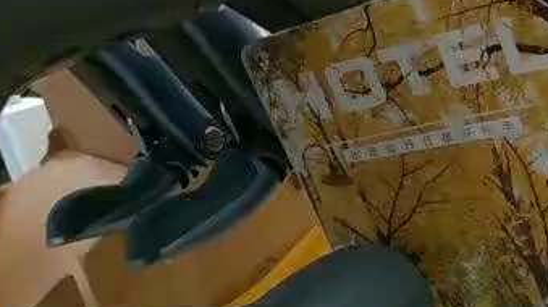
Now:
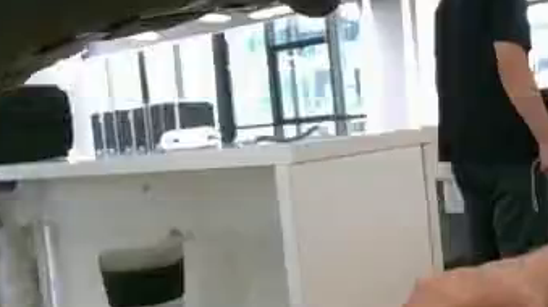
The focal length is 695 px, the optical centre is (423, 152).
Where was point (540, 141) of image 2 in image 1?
out of view
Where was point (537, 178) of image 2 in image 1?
out of view
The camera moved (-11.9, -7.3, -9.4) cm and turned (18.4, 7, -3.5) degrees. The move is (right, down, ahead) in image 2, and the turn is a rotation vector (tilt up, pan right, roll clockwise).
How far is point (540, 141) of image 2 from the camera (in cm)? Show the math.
In image 1: out of view, so can't triangulate
Depth: about 205.2 cm
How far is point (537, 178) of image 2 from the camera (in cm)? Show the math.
In image 1: out of view, so can't triangulate
Depth: about 217.7 cm
